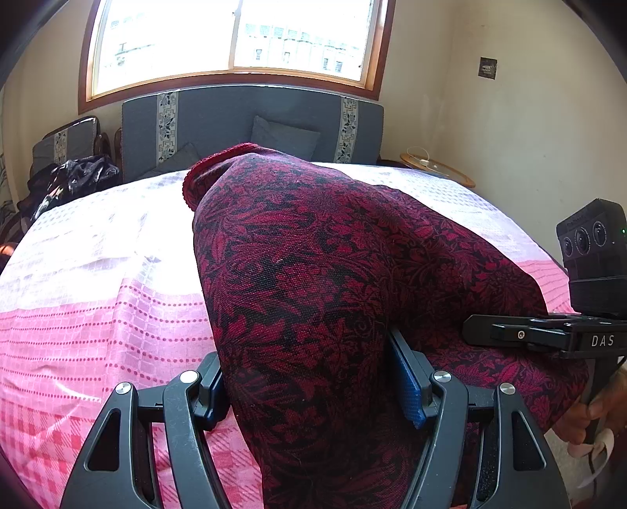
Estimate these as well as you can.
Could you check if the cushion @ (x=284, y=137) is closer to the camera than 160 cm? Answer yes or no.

yes

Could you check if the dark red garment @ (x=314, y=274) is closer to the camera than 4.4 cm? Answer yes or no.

no

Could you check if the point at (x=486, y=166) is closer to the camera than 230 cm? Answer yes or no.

yes

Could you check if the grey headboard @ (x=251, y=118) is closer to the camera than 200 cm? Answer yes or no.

yes

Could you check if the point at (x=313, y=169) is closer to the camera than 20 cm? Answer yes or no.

yes

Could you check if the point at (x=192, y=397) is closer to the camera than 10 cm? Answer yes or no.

yes

